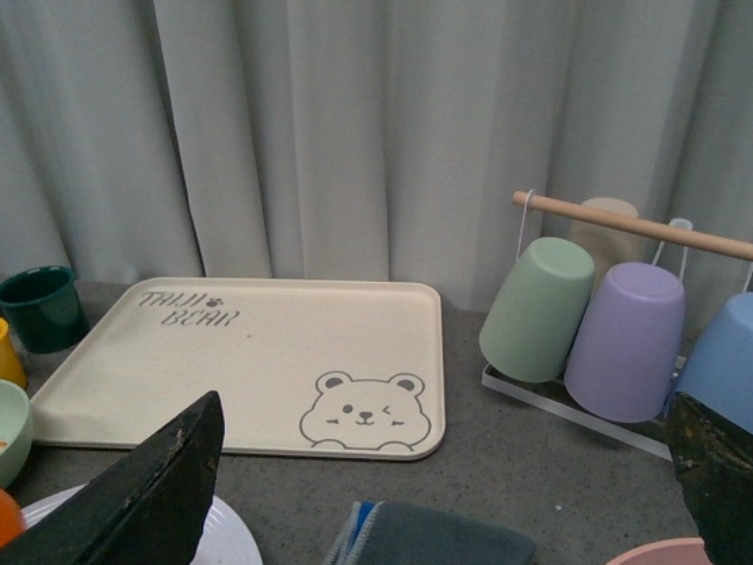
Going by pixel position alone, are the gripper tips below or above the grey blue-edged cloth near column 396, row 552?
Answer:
Above
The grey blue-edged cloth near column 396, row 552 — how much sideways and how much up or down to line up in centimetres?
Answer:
Left 0.4 centimeters / down 26.4 centimeters
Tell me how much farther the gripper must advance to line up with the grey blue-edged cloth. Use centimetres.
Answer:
14.5 centimeters
